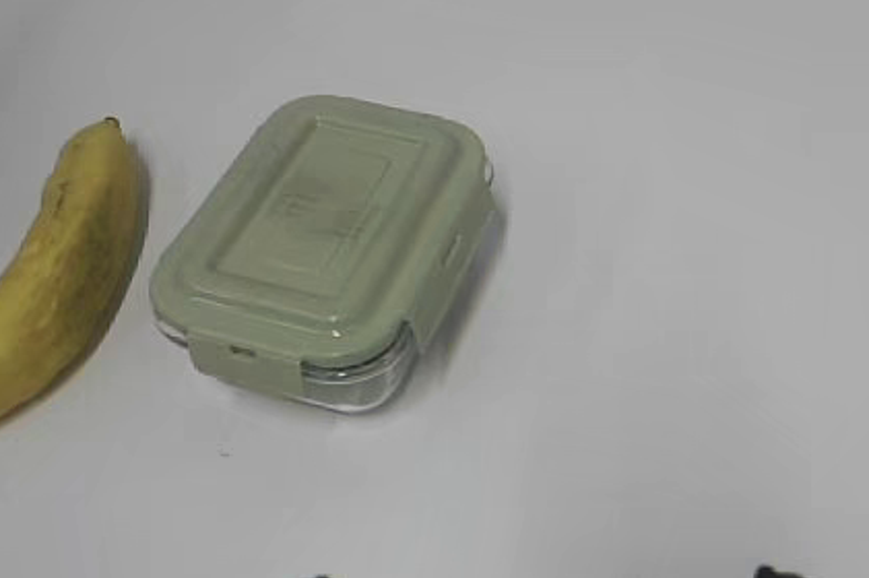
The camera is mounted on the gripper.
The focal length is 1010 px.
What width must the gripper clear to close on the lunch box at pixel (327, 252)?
11.1 cm

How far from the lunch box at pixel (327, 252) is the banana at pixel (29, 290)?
12.5 cm

